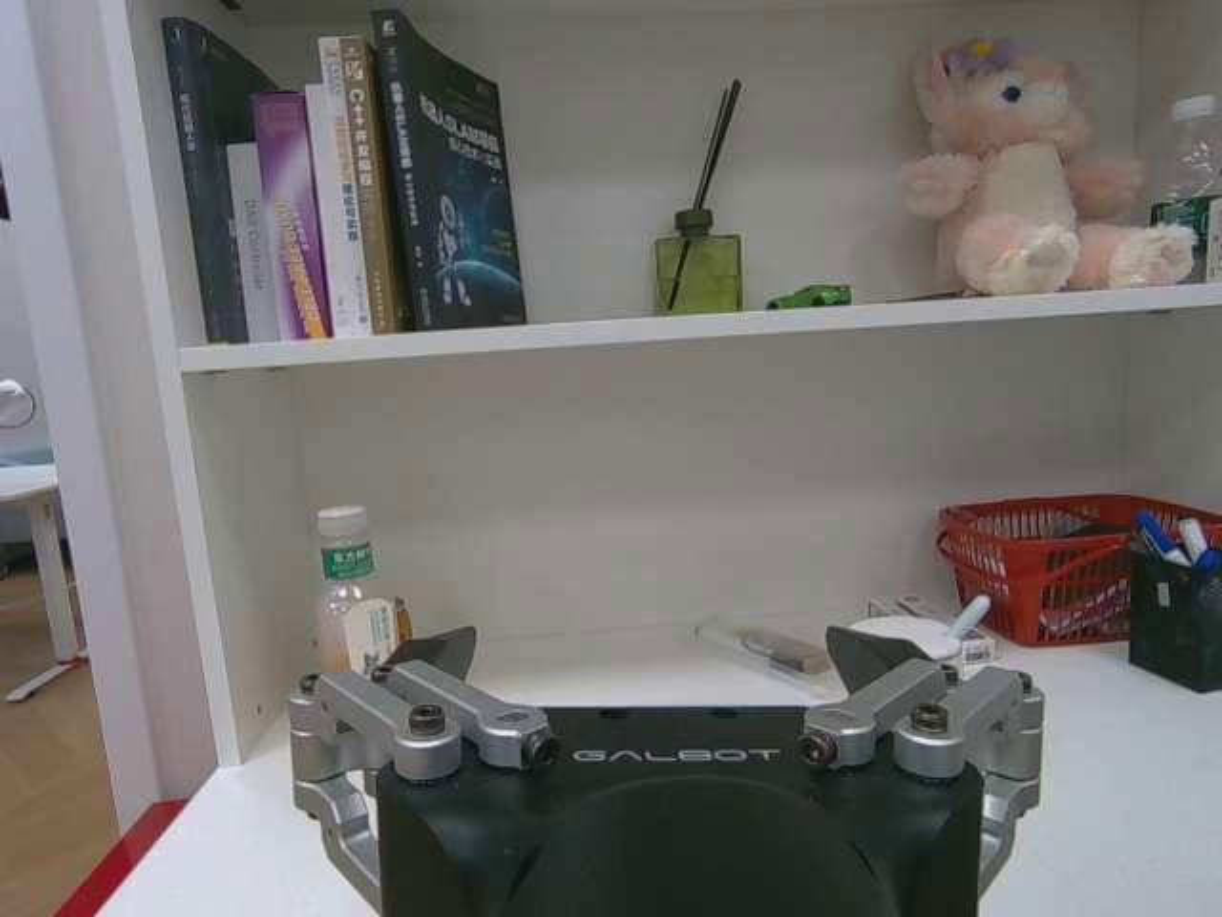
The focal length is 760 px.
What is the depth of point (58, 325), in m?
0.785
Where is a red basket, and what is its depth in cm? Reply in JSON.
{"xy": [1054, 583], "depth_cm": 72.6}
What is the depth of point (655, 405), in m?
0.846
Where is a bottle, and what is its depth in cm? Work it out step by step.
Position in the image: (697, 262)
Edge pixels: (658, 263), (742, 260)
Span in pixels = sqrt((742 - 658)^2 + (263 - 260)^2) = 84 px
True span: about 8.8 cm
Distance = focal length * true span / span in pixels = 760 * 8.8 / 84 = 79.6 cm
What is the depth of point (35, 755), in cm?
222.5
